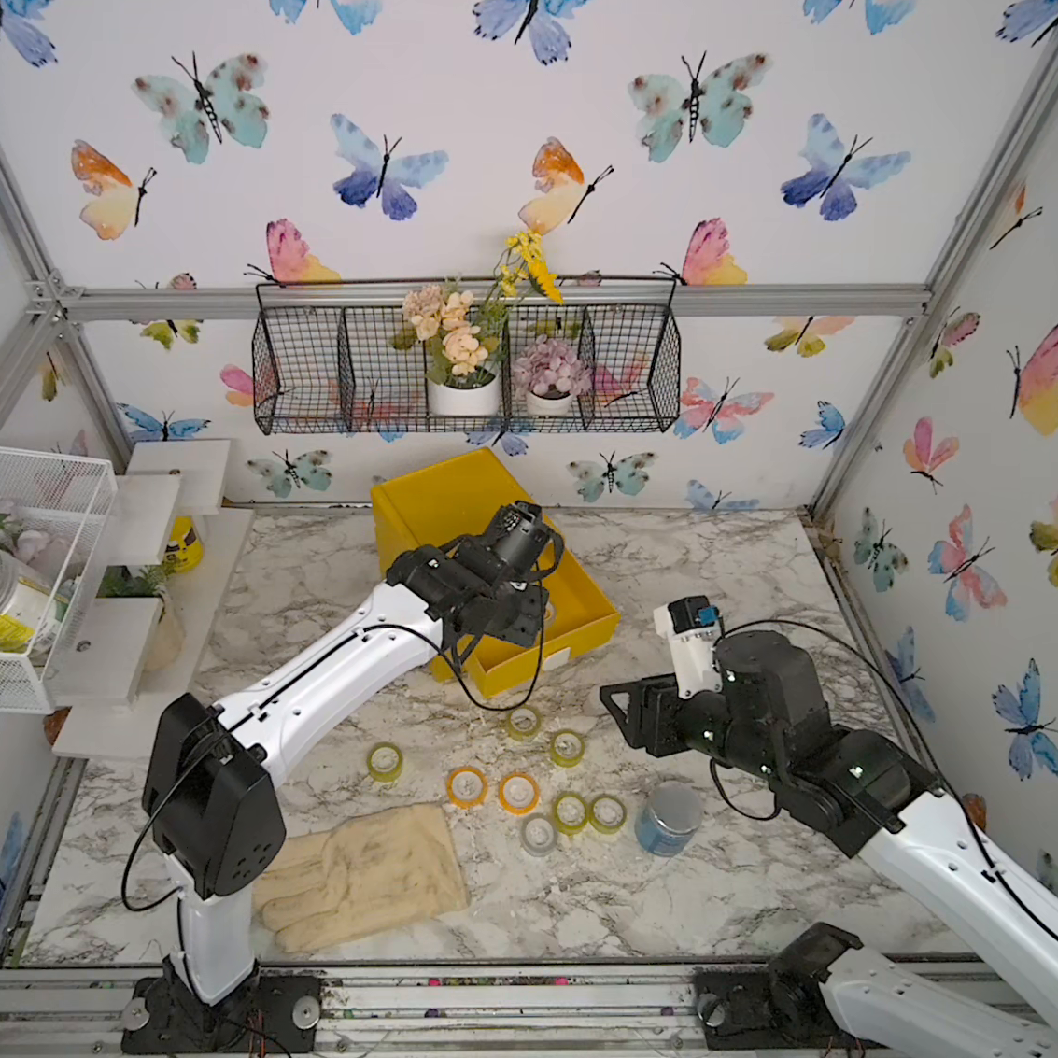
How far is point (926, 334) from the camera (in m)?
0.98
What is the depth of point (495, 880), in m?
0.85
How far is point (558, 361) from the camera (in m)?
0.88
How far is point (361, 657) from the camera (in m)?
0.53
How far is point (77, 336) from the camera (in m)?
0.98
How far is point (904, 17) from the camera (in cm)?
73.8
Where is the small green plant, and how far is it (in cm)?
(118, 580), 98.8 cm
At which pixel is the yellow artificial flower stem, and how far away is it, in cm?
(523, 258), 83.3 cm
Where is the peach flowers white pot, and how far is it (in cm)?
(458, 335), 82.2 cm
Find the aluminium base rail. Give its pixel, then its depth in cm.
(36, 1013), 76.6 cm
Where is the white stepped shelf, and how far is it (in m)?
(160, 572), 0.979 m
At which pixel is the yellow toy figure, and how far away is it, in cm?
(188, 551), 110.1 cm
